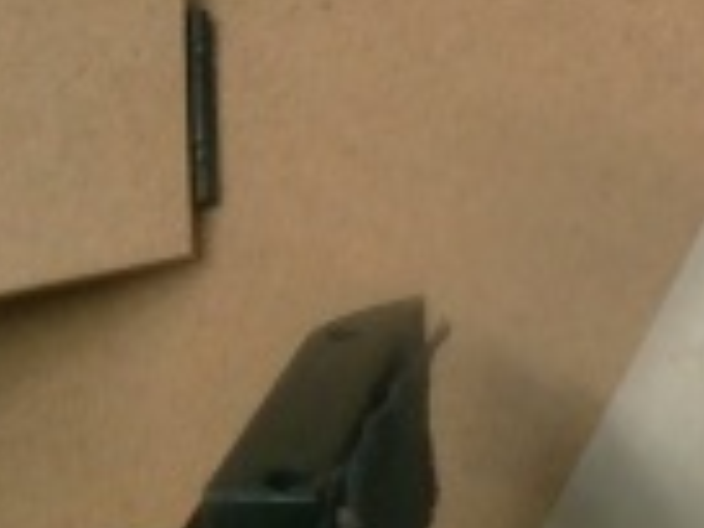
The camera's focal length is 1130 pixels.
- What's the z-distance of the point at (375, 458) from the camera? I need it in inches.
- Approximately 3.1 in.
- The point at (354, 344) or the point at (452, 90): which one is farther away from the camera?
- That would be the point at (452, 90).
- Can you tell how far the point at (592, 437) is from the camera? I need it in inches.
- The depth is 4.1 in.
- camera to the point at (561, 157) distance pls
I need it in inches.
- Somewhere near 4.6 in.
